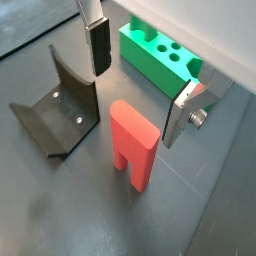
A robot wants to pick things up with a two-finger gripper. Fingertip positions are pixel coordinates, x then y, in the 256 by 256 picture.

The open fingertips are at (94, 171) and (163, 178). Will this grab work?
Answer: No

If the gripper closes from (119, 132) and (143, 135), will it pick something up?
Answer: No

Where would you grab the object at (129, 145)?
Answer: [[108, 120], [158, 165]]

